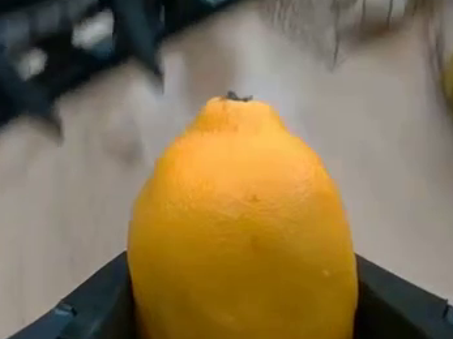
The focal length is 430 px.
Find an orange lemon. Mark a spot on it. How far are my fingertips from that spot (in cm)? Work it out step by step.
Where the fingertips would meet: at (239, 279), depth ≈ 10.9 cm
Orange lemon: at (242, 264), depth ≈ 7.5 cm
Ahead = object depth - fingertip depth = 7.5 - 10.9 = -3.4 cm
Right of the fingertips ≈ -0.3 cm
Down from the fingertips ≈ -0.8 cm
Distance = sqrt(ahead^2 + right^2 + down^2) = sqrt((-3.4)^2 + (-0.3)^2 + (-0.8)^2) = 3.5 cm
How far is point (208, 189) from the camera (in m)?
0.08
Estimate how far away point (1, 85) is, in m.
0.22
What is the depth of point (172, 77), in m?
0.50
